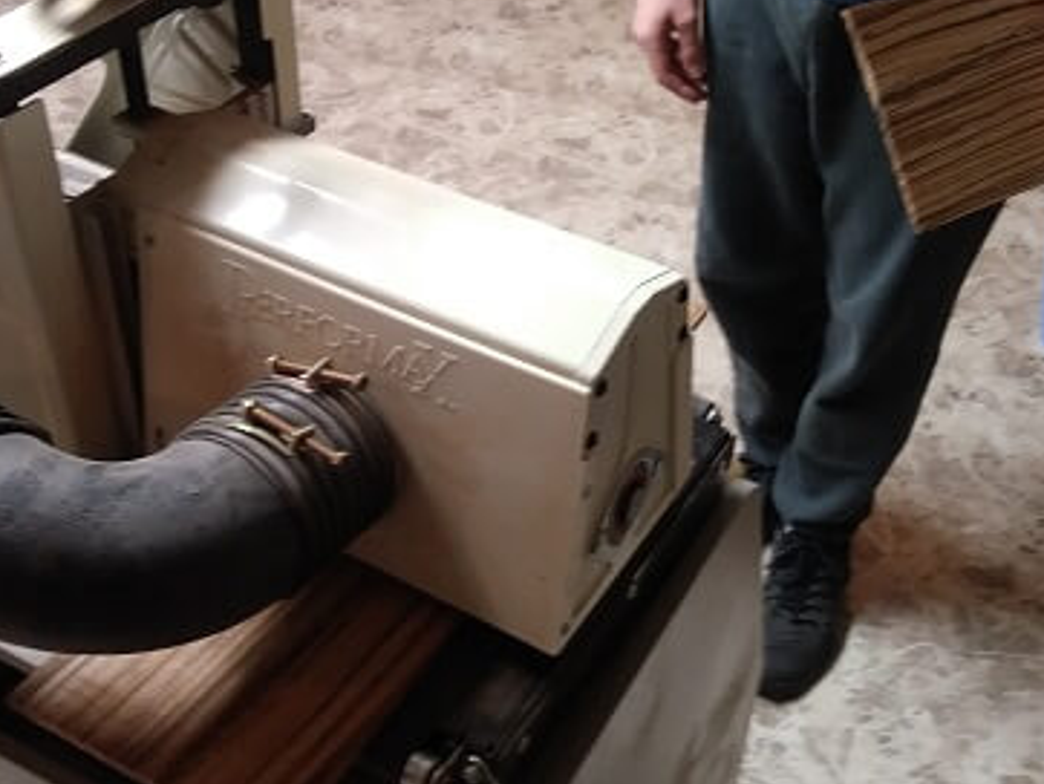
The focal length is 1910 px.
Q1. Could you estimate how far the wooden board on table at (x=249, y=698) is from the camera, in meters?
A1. 1.361 m

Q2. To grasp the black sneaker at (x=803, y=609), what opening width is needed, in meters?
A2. 0.091 m

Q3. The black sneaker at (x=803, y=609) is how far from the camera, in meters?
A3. 2.224 m

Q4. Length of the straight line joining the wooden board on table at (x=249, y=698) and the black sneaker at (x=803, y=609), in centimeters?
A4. 100.3 cm

